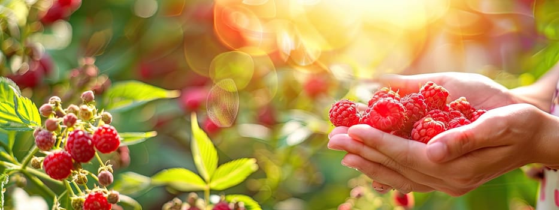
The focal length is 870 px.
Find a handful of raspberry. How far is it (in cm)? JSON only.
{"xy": [407, 113], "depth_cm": 68.1}
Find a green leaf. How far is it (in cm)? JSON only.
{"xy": [134, 95], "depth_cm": 67.1}
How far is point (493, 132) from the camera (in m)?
0.595
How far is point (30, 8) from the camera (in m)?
0.763
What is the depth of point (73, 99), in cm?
73.7
